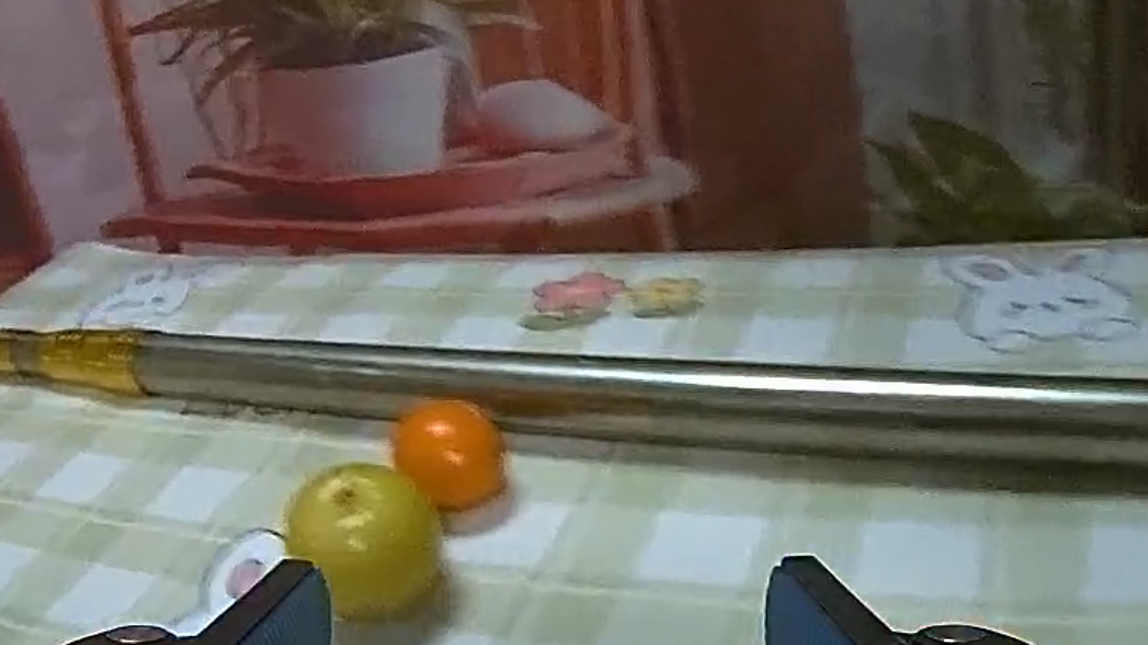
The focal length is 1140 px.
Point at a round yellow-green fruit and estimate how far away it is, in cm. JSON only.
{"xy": [360, 517], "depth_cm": 32.3}
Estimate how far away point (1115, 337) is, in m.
0.385
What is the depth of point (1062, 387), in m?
0.317
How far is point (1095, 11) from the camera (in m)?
0.589
